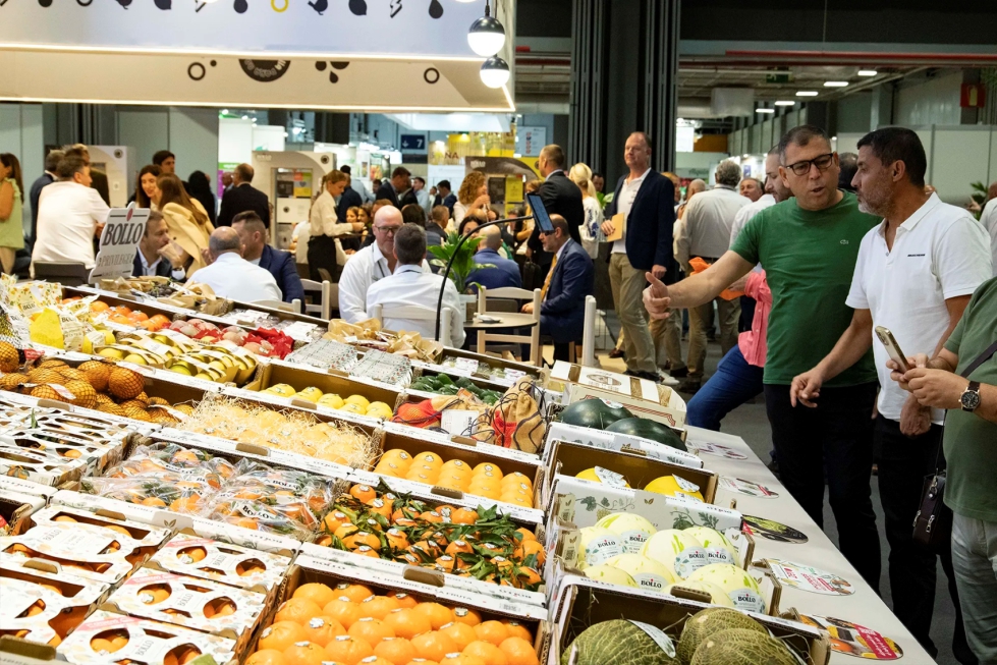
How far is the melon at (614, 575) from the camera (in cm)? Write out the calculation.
Edges: (583, 570), (637, 583)
Physical span ≈ 10.9 cm
Apparent span = √((637 − 583)² + (583 − 570)²) = 56 px
Focal length ≈ 990 px
Distance from the camera = focal length × physical span ÷ apparent span = 990 × 10.9 ÷ 56 = 192.7 cm
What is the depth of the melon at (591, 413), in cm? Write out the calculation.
Edges: (566, 406), (633, 417)
Physical span ≈ 21.3 cm
Apparent span = √((633 − 566)² + (417 − 406)²) = 68 px
Distance from the camera = focal length × physical span ÷ apparent span = 990 × 21.3 ÷ 68 = 310.1 cm
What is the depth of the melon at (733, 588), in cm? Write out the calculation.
Edges: (692, 572), (764, 611)
Physical span ≈ 16.2 cm
Apparent span = √((764 − 692)² + (611 − 572)²) = 82 px
Distance from the camera = focal length × physical span ÷ apparent span = 990 × 16.2 ÷ 82 = 195.6 cm
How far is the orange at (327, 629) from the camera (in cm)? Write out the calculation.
Edges: (308, 639), (337, 620)
Physical span ≈ 6.2 cm
Apparent span = √((337 − 308)² + (639 − 620)²) = 35 px
Distance from the camera = focal length × physical span ÷ apparent span = 990 × 6.2 ÷ 35 = 175.4 cm
